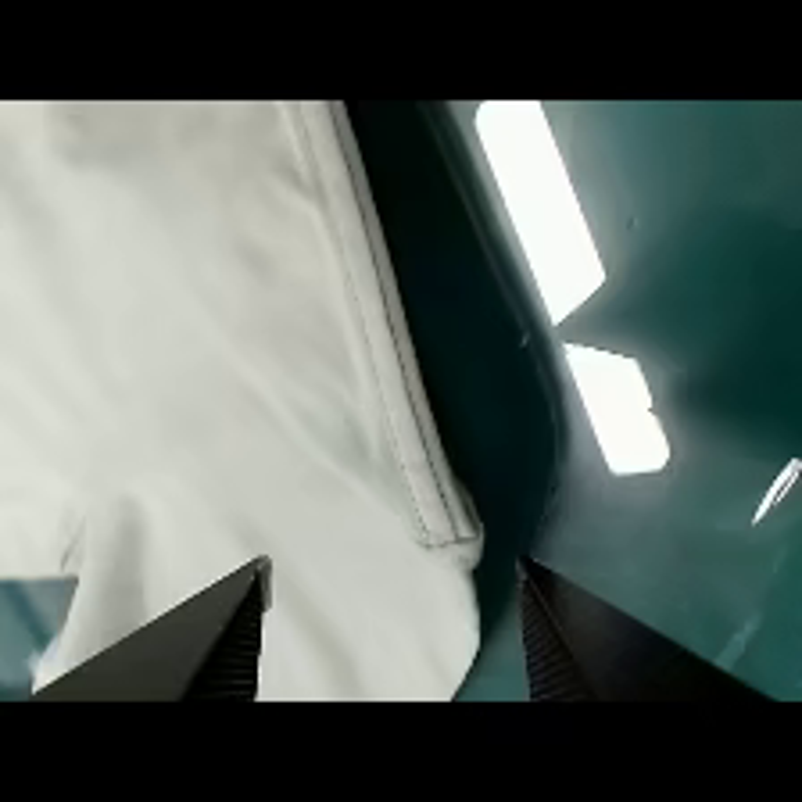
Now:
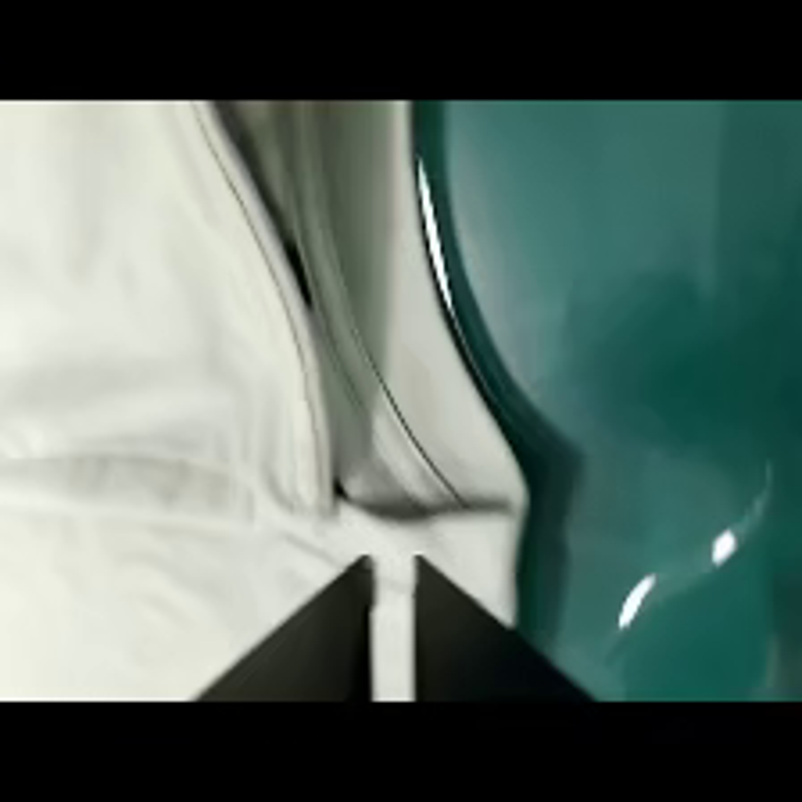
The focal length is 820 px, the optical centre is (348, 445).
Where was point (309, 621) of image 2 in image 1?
on the gripper
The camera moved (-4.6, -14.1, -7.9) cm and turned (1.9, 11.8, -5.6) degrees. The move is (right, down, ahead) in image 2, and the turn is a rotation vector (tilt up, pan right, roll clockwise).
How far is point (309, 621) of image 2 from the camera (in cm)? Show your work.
In image 1: it moves with the camera, so can't triangulate
Depth by eye ≈ 13.3 cm
